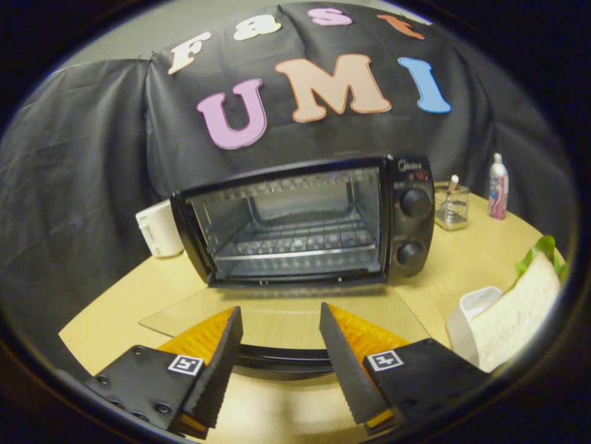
Ranking the spot at (238, 155) and the spot at (204, 229) by depth, the farther comes out as the spot at (238, 155).
From the lens, the spot at (130, 227) is about 64.8 centimetres away.
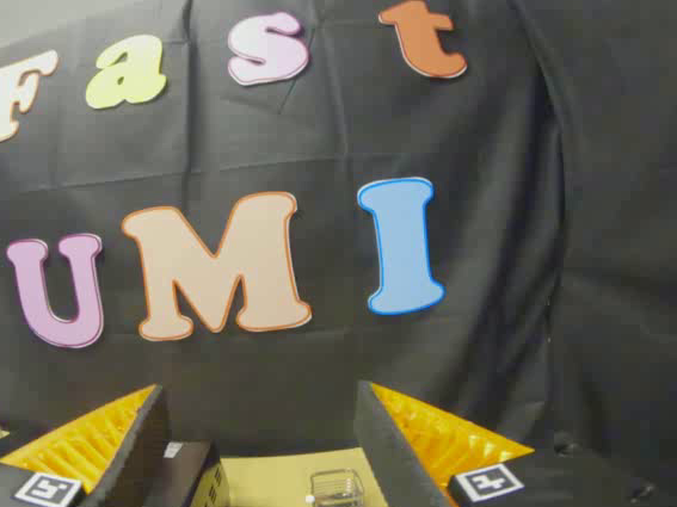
From the lens, the spot at (383, 340) is about 79.1 centimetres away.
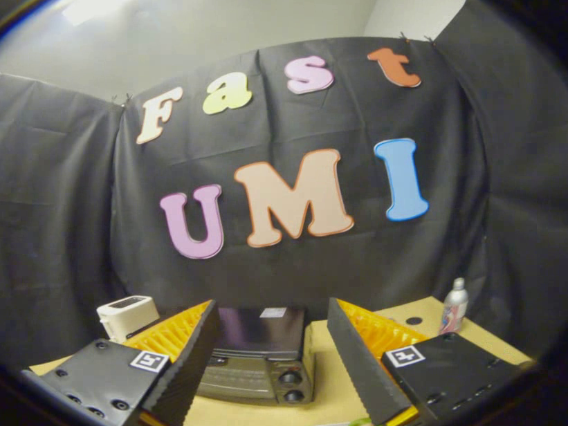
From the lens, the spot at (331, 285) is about 72.6 centimetres away.
